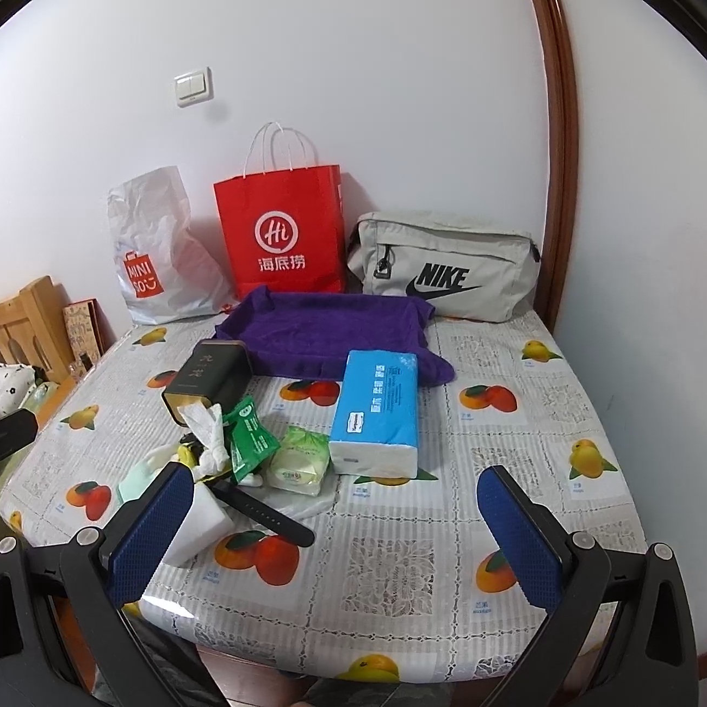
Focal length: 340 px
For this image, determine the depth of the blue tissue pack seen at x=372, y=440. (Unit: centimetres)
31.8

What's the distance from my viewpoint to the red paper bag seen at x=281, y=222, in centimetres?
58.8

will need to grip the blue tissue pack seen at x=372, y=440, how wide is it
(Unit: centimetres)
8.5

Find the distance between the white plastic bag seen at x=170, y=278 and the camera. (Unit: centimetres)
58.4

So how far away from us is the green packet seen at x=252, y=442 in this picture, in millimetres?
328

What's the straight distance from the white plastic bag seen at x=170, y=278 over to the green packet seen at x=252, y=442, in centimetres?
43.3

